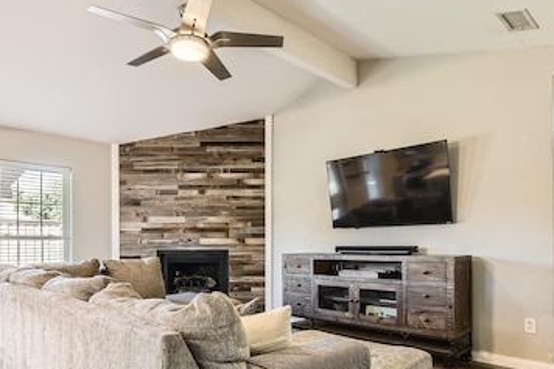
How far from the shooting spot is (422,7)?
10.3ft

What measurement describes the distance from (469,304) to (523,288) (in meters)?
0.44

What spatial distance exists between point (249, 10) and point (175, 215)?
3.00 m

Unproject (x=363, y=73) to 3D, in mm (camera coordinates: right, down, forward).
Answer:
(901, -1123, 4663)

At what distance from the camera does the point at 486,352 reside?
3556 mm

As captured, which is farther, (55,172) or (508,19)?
(55,172)

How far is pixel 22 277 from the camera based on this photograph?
2.51 meters

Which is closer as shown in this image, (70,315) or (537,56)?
(70,315)

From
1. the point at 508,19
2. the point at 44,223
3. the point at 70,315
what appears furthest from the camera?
the point at 44,223

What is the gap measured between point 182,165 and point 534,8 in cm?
403

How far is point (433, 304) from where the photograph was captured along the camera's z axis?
344 centimetres

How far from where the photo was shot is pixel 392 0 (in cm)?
311

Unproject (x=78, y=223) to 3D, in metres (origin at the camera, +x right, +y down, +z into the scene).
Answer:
(-2.55, 0.52, 5.46)

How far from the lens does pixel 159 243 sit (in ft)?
18.1

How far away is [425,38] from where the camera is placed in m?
3.71

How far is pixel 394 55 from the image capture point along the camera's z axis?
4.31 meters

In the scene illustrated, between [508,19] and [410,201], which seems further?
[410,201]

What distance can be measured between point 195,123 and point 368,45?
7.76 ft

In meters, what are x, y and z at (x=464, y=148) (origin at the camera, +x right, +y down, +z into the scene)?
(1.66, -0.30, 3.88)

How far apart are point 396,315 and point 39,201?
4.35 meters

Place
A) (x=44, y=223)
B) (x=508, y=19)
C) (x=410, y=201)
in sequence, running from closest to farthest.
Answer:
1. (x=508, y=19)
2. (x=410, y=201)
3. (x=44, y=223)

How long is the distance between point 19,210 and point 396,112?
4.39 m

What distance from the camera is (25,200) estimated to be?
5104 mm
